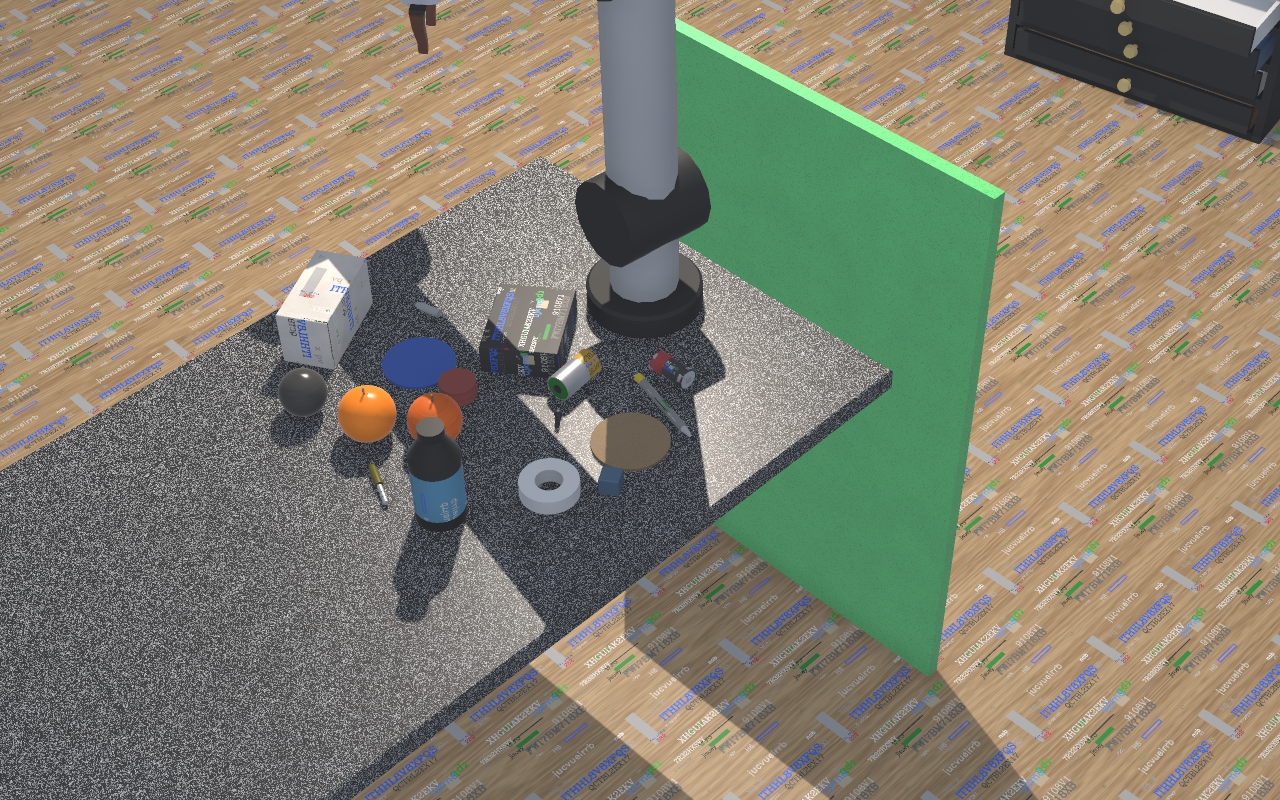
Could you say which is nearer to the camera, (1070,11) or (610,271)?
(610,271)

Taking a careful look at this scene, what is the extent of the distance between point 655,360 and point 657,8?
42.8 cm

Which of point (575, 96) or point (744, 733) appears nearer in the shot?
point (744, 733)

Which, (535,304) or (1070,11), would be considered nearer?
(535,304)

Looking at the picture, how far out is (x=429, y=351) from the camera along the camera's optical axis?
2277mm

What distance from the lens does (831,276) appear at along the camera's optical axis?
2487mm

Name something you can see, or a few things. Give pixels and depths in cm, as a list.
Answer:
- box (324, 309): 223.0 cm

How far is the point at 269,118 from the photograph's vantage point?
152.27 inches

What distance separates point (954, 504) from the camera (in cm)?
255.2

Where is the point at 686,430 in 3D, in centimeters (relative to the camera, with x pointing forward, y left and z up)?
(216.5, -5.3, -3.5)

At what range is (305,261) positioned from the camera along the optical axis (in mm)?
3532

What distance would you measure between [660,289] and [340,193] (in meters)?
1.549

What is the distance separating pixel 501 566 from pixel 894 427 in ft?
2.397

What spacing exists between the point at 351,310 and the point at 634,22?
0.521 metres

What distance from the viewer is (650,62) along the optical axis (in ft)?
6.752

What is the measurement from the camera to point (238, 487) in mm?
2124

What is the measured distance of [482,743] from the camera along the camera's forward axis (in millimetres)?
2730

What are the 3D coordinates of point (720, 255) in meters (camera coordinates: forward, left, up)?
(2.645, -0.112, 0.202)
